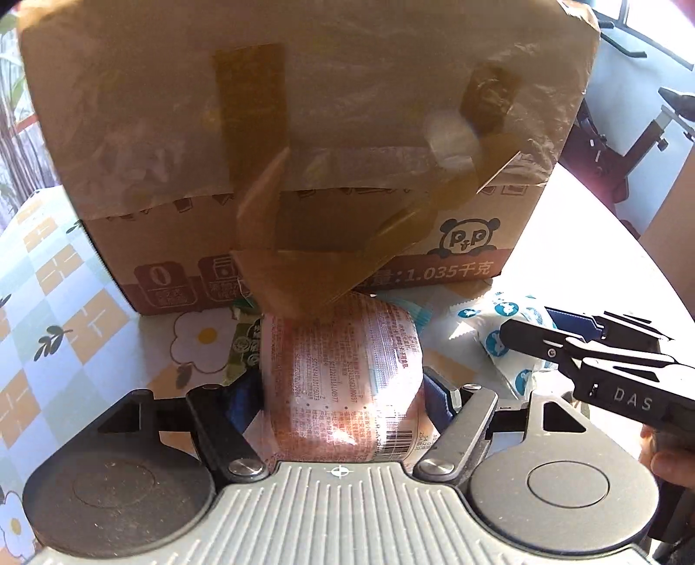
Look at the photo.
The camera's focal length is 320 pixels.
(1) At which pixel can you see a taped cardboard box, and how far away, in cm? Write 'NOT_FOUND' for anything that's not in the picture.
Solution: (304, 131), 12.8 cm
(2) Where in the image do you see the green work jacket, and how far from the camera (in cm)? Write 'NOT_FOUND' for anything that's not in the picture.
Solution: NOT_FOUND
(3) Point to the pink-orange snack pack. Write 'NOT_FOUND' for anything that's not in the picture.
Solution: (343, 361)
